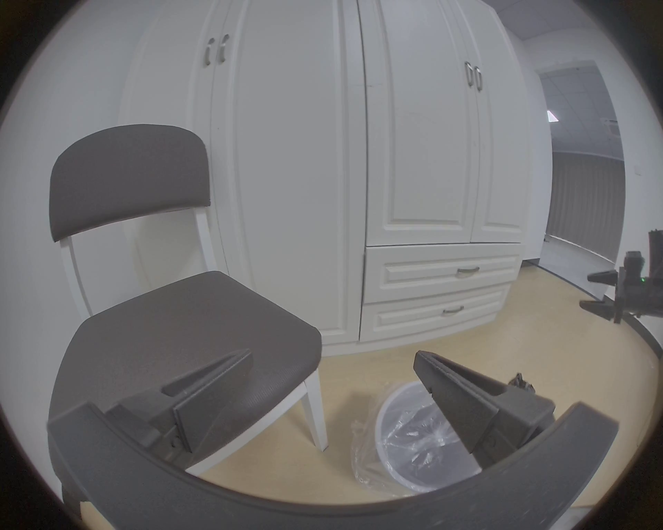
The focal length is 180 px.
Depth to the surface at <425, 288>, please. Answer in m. 0.561 m
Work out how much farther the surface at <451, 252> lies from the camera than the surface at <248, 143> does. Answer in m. 0.158 m
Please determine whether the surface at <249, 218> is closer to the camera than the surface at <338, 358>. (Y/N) Y
